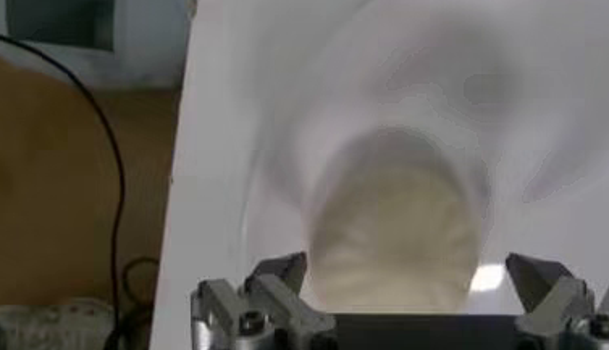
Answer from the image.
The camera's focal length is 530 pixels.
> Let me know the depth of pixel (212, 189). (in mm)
286 mm
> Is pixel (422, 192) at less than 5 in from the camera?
nope
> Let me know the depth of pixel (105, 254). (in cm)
111 cm
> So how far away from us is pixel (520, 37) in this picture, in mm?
245 mm
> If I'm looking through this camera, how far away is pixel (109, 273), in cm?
111 cm
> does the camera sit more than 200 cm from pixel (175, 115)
nope
